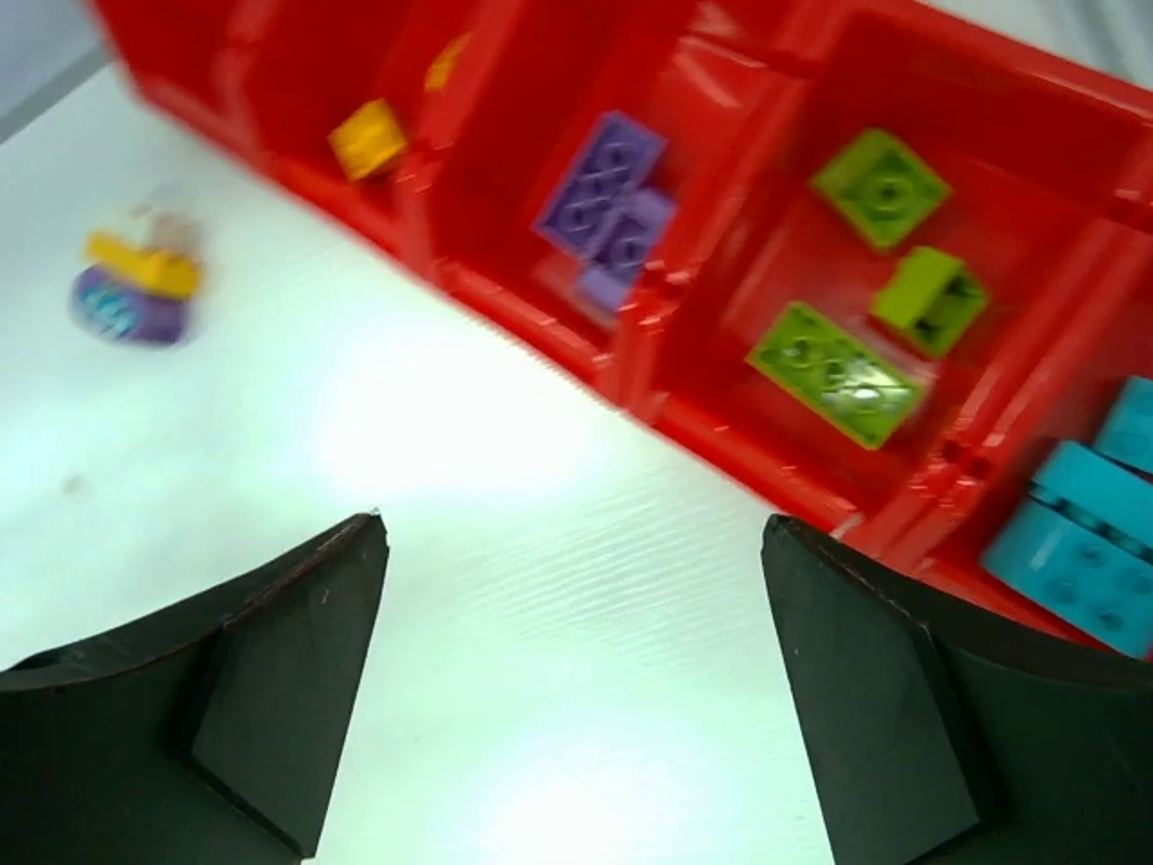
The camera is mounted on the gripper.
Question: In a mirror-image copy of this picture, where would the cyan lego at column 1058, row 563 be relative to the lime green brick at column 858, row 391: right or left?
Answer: Left.

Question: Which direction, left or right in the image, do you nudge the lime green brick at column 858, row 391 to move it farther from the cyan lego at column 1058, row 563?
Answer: Left.

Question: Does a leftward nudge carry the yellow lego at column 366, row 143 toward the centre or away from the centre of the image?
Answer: Away from the centre.

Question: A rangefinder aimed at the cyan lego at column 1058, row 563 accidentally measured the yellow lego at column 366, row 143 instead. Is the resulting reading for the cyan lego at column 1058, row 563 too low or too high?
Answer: Too high.

